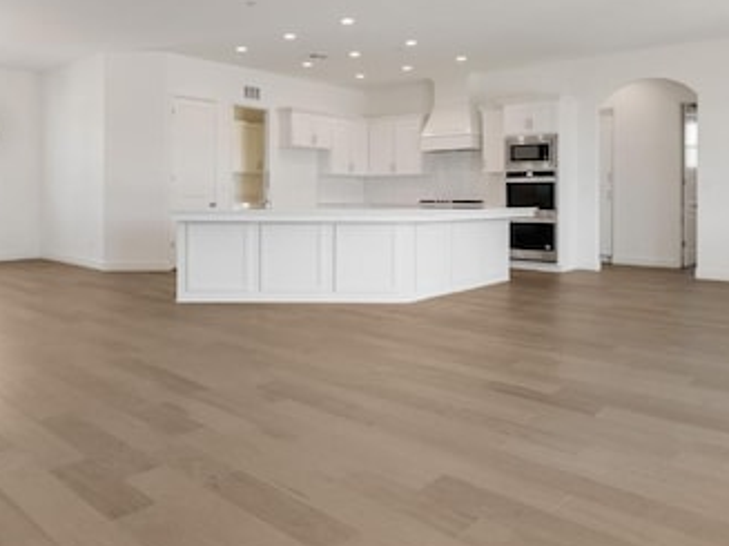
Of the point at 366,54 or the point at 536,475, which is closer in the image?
the point at 536,475

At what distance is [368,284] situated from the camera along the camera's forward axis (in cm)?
622

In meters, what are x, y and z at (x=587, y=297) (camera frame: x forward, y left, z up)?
(7.02, -2.33, -0.21)

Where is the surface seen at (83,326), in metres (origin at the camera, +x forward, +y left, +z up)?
(4.73, 2.33, -0.43)

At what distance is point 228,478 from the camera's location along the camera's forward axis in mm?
2406

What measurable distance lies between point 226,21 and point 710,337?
18.0 feet

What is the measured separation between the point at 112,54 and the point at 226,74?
70.4 inches

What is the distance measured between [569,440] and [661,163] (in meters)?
8.30

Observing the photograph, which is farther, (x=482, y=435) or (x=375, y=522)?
(x=482, y=435)

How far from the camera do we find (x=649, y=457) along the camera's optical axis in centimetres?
286

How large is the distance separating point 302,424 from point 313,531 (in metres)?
0.91

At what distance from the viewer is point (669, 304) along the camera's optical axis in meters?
6.71

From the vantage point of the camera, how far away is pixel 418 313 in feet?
19.0

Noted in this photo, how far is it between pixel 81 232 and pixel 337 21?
4.85m

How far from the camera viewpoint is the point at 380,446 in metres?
2.80

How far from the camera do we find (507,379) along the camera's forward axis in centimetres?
385

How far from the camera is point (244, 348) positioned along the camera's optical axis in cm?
428

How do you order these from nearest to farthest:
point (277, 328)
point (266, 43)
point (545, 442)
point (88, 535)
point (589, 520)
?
point (88, 535) < point (589, 520) < point (545, 442) < point (277, 328) < point (266, 43)

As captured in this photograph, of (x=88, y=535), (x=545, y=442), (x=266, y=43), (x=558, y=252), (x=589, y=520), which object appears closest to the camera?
(x=88, y=535)

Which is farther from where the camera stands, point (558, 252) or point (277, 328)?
point (558, 252)

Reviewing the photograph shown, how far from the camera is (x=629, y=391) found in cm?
375

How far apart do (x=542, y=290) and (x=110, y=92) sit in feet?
20.1

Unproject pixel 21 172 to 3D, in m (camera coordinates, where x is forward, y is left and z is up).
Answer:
(8.83, 5.54, 1.60)
